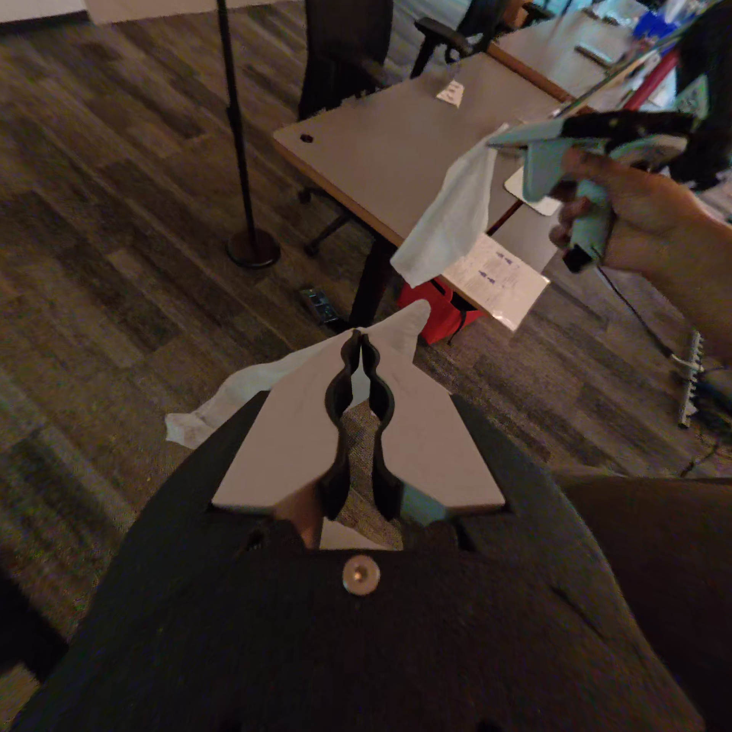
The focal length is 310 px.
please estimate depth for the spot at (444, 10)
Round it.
3.5 m.

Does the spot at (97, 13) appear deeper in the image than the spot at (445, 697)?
Yes.

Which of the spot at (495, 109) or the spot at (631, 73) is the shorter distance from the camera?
The spot at (495, 109).

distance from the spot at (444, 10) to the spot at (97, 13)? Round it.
3.5 m.

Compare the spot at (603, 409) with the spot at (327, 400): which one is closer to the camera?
The spot at (327, 400).

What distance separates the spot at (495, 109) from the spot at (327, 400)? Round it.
1.5 m.

